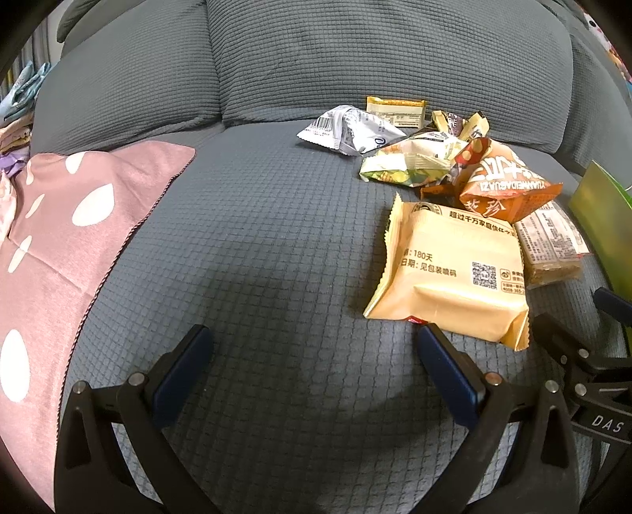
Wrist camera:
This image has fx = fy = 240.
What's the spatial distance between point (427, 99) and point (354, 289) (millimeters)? 300 mm.
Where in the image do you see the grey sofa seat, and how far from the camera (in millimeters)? (256, 245), 149 mm
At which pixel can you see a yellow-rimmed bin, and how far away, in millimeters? Not found.
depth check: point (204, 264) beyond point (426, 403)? Yep.
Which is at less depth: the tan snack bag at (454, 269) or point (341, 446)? Point (341, 446).
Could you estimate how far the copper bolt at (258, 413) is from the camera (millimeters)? Not visible.
